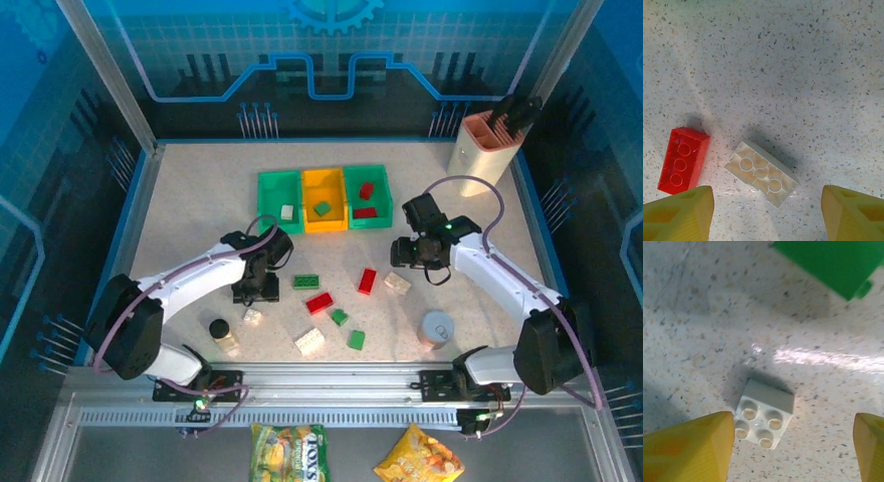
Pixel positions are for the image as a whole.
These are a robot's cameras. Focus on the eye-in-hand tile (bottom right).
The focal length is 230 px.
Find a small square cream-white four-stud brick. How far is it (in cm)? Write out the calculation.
Pixel: (763, 415)
Edges: (752, 442), (774, 386)
Size in pixels = √((774 − 752)² + (442 − 386)²) = 60 px
Physical size ≈ 3.7 cm
Distance from the camera = focal length × physical size / size in pixels = 230 × 3.7 / 60 = 14.2 cm
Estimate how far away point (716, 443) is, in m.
0.074
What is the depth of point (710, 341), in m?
0.141
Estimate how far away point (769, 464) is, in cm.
17.5
